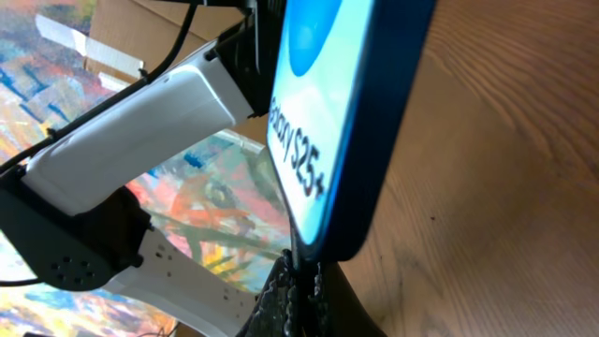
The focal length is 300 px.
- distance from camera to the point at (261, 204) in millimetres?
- about 1085mm
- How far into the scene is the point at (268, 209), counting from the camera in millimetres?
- about 1099mm
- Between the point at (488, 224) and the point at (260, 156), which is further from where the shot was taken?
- the point at (260, 156)
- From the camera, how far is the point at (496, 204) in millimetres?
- about 344mm
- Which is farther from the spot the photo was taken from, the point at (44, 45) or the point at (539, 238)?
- the point at (44, 45)
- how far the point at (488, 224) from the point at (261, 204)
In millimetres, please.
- about 819mm
